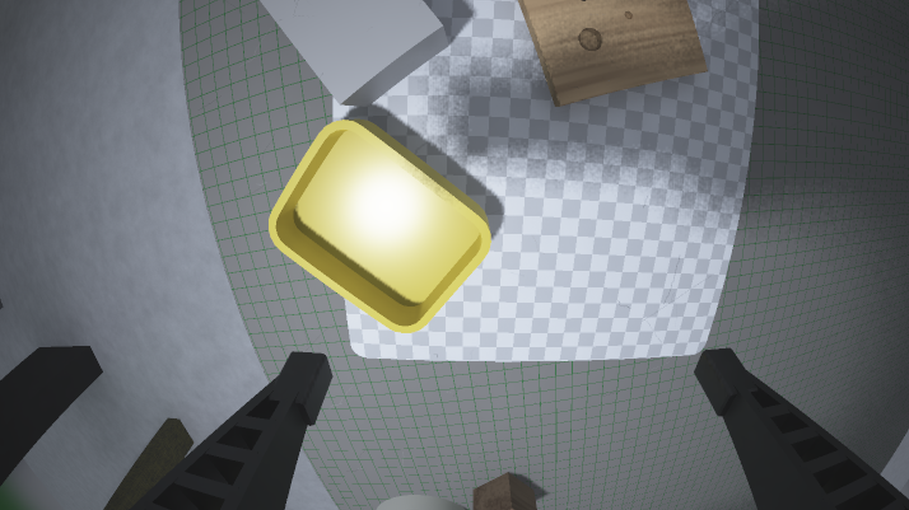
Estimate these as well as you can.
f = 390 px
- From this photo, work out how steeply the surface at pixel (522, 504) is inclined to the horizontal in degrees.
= 90
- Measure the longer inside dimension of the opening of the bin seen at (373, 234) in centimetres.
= 9
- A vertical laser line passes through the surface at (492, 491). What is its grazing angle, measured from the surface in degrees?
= 0
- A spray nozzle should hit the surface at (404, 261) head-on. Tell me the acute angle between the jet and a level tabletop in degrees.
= 90
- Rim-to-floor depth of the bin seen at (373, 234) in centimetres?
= 2
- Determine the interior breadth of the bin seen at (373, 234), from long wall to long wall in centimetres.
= 7
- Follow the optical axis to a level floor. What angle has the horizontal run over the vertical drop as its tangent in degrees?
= 20
